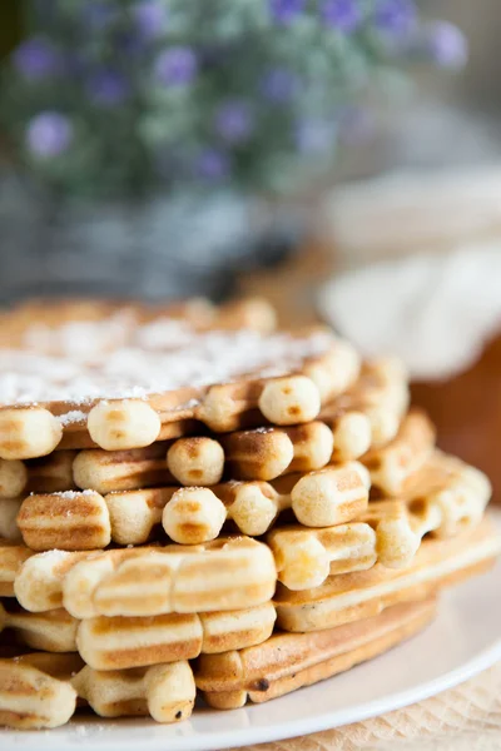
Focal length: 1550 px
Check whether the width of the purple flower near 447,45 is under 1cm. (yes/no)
no

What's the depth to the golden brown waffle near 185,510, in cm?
roughly 50.0cm

